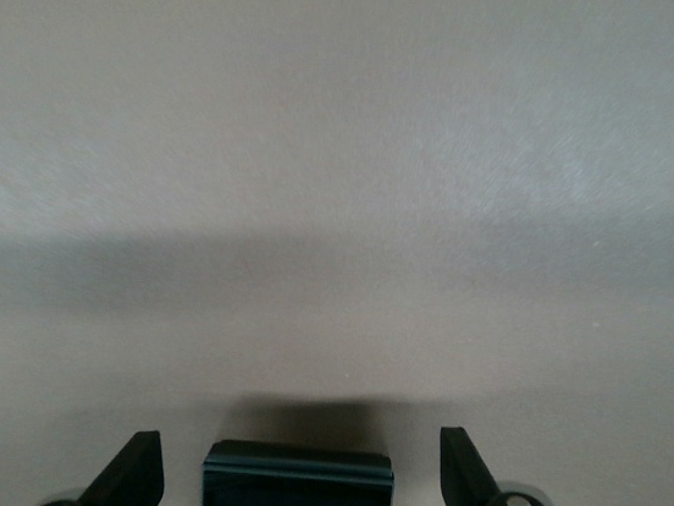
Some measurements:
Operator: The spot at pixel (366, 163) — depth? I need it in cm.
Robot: I'd say 17.7 cm.
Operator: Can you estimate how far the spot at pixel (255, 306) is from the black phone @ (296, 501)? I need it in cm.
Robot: 7.3 cm or so.
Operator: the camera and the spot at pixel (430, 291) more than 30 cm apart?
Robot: nope
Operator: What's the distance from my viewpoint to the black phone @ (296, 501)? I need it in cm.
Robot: Roughly 16.9 cm.
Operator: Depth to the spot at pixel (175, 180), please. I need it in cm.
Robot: 17.8 cm, roughly.
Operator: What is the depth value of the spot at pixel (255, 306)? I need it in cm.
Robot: I'd say 18.1 cm.
